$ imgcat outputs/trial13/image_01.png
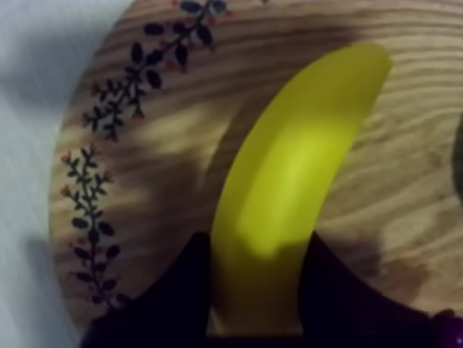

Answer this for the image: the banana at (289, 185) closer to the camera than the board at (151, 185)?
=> yes
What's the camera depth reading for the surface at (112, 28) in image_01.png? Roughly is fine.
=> approx. 13 centimeters
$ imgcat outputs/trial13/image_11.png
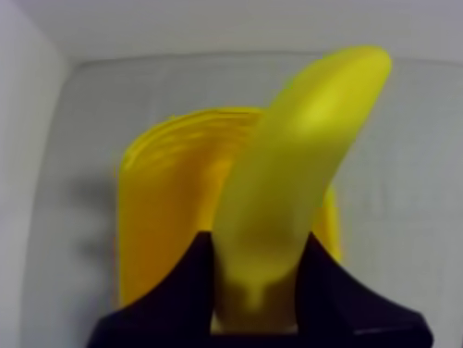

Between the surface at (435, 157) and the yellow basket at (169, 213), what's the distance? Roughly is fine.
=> approx. 33 centimeters
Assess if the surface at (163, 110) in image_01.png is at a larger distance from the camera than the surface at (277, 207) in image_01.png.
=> yes
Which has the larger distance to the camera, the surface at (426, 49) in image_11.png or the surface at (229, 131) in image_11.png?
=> the surface at (426, 49) in image_11.png
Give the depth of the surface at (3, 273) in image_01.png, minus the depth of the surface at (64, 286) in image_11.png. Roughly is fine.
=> -26 centimeters
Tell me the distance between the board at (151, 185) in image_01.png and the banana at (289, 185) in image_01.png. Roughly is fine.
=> approx. 7 centimeters
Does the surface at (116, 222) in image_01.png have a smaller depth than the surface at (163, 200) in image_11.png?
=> yes
